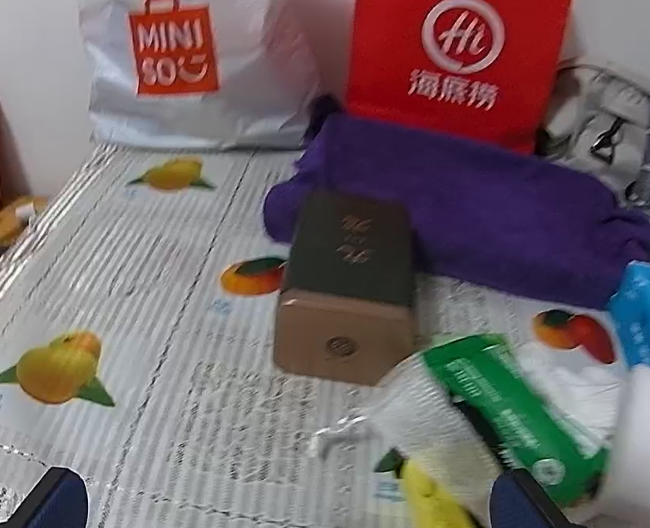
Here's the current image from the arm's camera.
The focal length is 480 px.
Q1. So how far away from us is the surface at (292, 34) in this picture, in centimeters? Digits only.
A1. 44.8

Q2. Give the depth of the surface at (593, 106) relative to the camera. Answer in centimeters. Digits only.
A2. 49.4

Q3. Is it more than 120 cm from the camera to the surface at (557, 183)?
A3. No.

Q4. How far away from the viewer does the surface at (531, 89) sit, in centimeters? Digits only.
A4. 47.9

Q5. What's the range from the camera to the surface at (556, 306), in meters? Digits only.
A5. 0.379

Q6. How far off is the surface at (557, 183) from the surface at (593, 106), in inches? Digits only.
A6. 4.4

